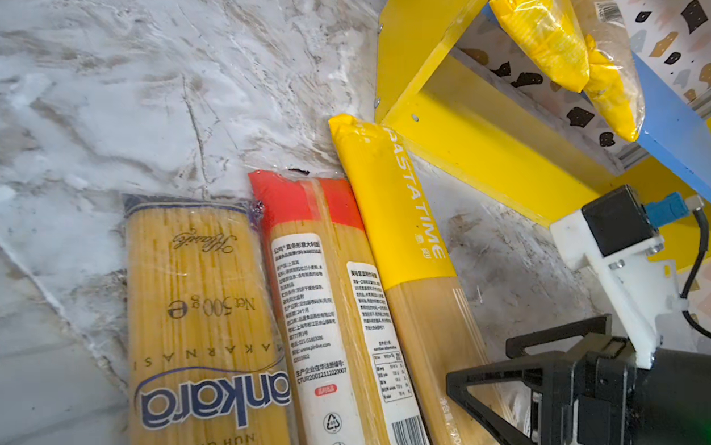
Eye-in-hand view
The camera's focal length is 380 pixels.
**Question:** How far does point (310, 344) lie from the point of view of this shot in mm?
**Answer:** About 223 mm

**Question:** What distance separates point (233, 137) from the camera in mm?
**Answer:** About 309 mm

**Question:** How far away does point (680, 69) sit from the point where this was shot in mm?
**Answer:** About 704 mm

**Question:** Find the distance between point (316, 339) and the camera. Give it in mm.
**Answer:** About 226 mm

**Question:** Can you tell how far point (453, 198) is from the camera in mm?
**Answer:** About 424 mm

**Question:** Tell me the distance from the viewpoint to point (429, 177). Give it in mm.
**Answer:** About 419 mm

